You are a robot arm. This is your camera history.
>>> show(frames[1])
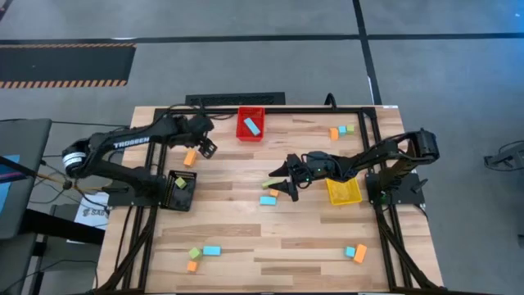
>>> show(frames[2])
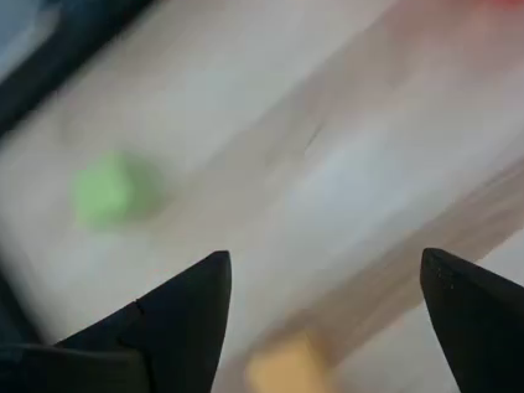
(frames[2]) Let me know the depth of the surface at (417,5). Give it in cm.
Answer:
20.3 cm
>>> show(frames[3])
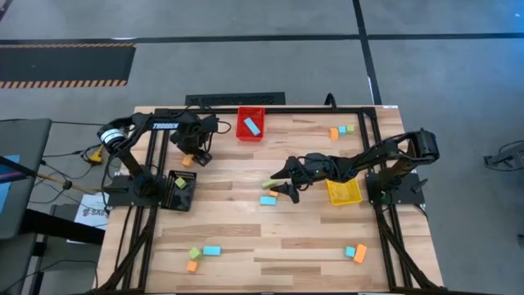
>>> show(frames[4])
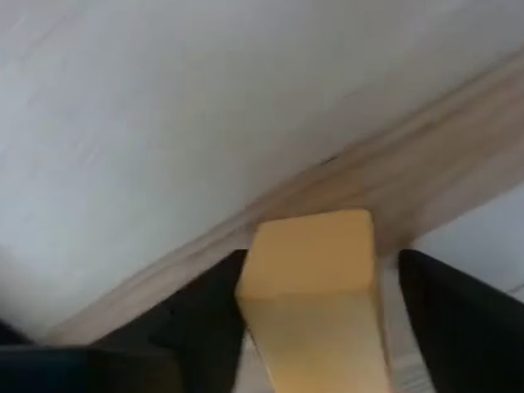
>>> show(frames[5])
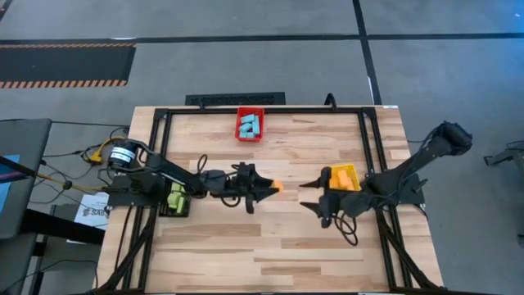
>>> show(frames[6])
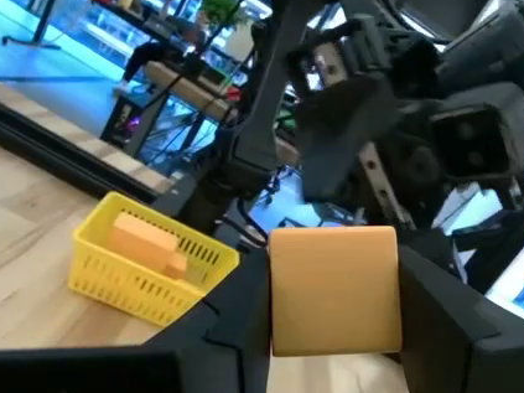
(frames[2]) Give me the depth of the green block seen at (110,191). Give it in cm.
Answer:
20.6 cm
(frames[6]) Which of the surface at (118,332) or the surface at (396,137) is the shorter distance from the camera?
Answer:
The surface at (396,137)
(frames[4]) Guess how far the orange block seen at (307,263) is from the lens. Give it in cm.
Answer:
8.5 cm
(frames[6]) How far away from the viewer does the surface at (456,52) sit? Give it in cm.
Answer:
27.0 cm
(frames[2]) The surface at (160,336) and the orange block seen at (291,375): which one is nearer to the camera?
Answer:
The surface at (160,336)
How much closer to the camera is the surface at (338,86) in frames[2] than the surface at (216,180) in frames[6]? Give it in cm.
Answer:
29.7 cm
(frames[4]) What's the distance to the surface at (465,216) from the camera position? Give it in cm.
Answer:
9.6 cm
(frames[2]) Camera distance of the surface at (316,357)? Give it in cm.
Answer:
20.5 cm
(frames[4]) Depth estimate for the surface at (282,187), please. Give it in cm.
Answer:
10.0 cm
